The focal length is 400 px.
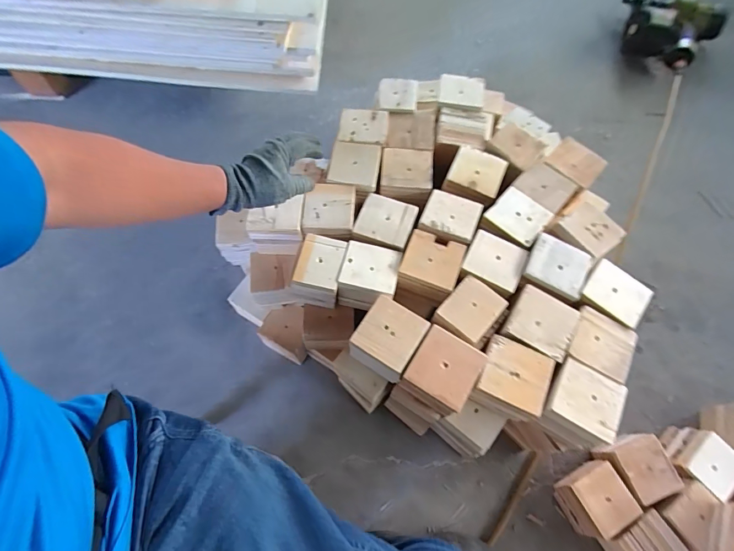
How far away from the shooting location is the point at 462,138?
0.789 meters

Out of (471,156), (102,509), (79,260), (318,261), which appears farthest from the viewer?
(79,260)

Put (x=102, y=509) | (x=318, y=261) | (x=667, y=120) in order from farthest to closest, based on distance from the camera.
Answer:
(x=667, y=120), (x=318, y=261), (x=102, y=509)

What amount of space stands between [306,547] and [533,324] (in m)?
0.450

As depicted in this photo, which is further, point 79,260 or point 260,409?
point 79,260

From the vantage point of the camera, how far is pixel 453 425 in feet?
2.102

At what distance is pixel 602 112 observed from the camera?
4.388ft

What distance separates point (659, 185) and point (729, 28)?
4.931ft

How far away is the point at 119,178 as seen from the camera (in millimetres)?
421

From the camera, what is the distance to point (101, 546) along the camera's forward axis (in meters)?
0.288

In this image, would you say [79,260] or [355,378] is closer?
[355,378]

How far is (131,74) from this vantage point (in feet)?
3.407

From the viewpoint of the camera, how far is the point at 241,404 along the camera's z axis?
31.39 inches

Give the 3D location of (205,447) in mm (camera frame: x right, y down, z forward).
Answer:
(-150, 160, 369)

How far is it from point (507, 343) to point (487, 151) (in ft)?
1.272

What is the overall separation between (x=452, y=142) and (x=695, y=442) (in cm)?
73.5

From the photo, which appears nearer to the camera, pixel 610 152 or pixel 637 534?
pixel 637 534

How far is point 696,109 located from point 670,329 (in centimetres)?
90.2

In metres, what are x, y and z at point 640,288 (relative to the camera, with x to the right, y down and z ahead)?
(0.453, 0.021, 0.658)

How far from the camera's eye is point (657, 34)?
134.0cm

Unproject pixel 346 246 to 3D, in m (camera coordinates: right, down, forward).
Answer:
(-0.034, -0.049, 0.668)

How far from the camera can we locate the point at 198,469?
1.132 feet

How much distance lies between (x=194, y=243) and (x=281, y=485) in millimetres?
693
